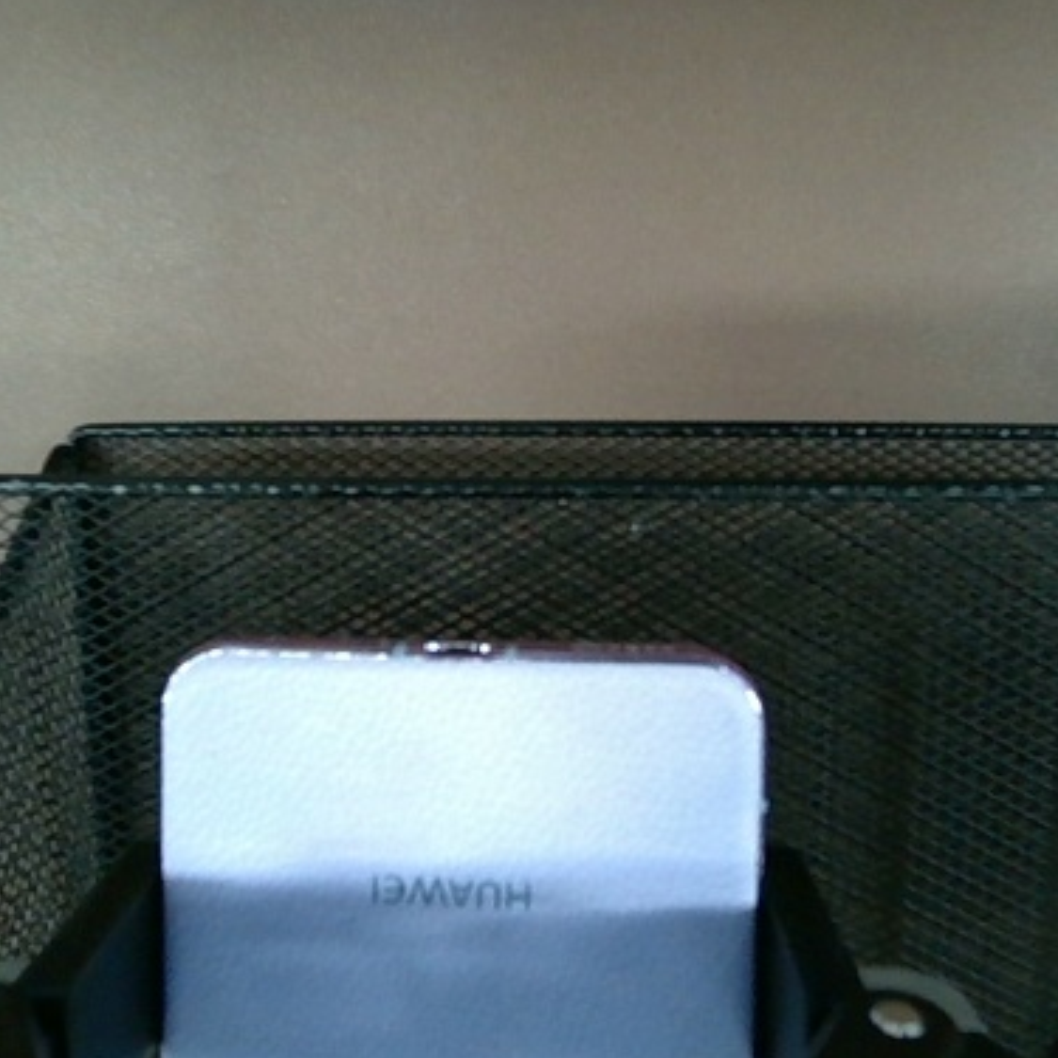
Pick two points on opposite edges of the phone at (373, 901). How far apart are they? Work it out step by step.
Real size: about 7.3 cm
Endpoints: (165, 901), (754, 901)
Size in the image = 754 - 165 = 589 px
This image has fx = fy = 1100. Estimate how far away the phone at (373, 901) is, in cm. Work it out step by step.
Distance from the camera = focal length * real size / size in the image = 1100 * 7.3 / 589 = 13.6 cm
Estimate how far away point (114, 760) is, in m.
0.250
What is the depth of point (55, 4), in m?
0.228
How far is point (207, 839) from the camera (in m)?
0.136
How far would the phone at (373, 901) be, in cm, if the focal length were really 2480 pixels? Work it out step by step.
Distance from the camera = focal length * real size / size in the image = 2480 * 7.3 / 589 = 30.7 cm
